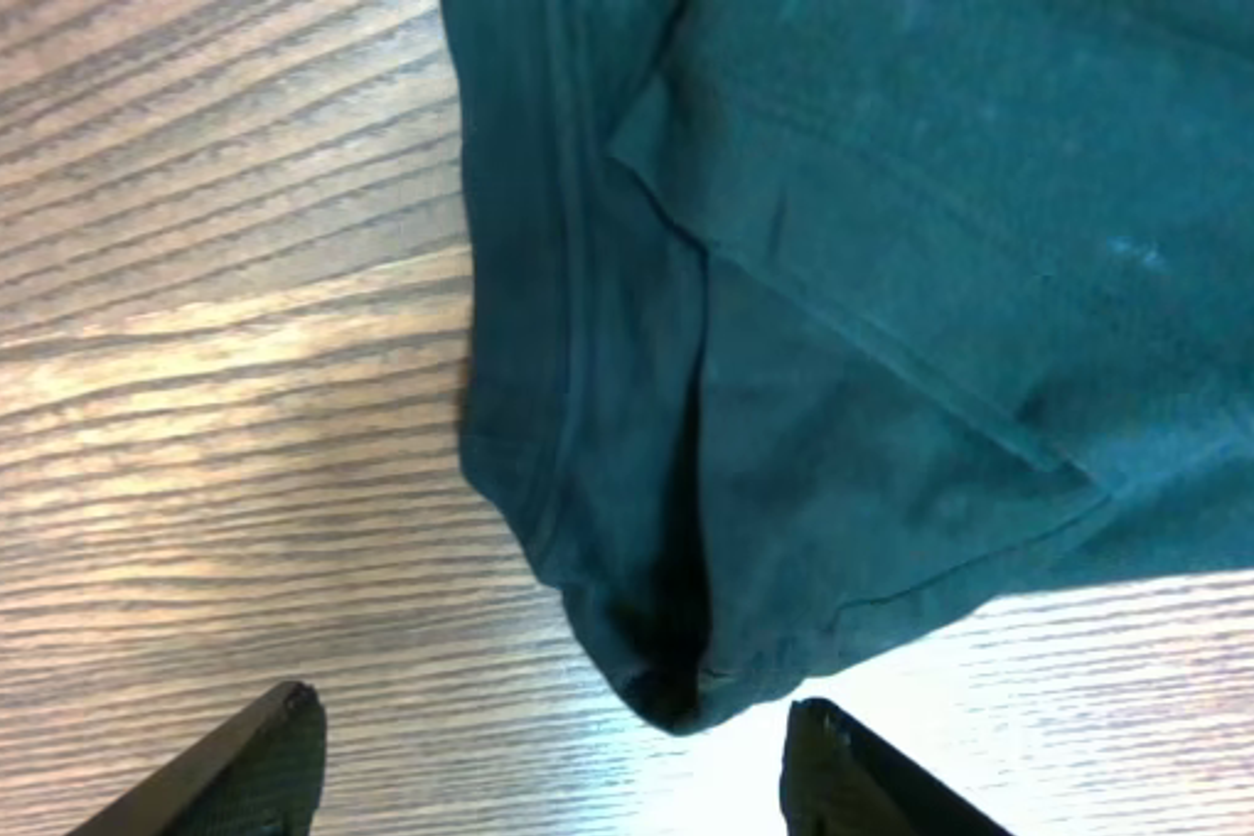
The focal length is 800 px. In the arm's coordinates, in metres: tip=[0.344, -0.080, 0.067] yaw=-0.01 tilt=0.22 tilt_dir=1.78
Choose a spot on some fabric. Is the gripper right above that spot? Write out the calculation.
Fabric: at (908, 244)
Where the gripper would land: (571, 525)
Error right in the picture ≈ 0.063 m
Error up in the picture ≈ 0.058 m
Picture right, in the arm's axes = (cos(yaw), sin(yaw)) = (cos(-0.01), sin(-0.01)) = (1.000, -0.010)
Picture up, in the arm's axes = (-sin(yaw), cos(yaw)) = (0.010, 1.000)
Move = error right * picture right + error up * picture up = 0.063 * (1.000, -0.010) + 0.058 * (0.010, 1.000) = (0.064, 0.057) m
Target = tip + move = (0.344, -0.080) + (0.064, 0.057) = (0.408, -0.023) m
Length of the move = sqrt(0.064^2 + 0.057^2) = 0.086 m
Lined up (within 0.02 m)? 0.086 >= 0.02, so no
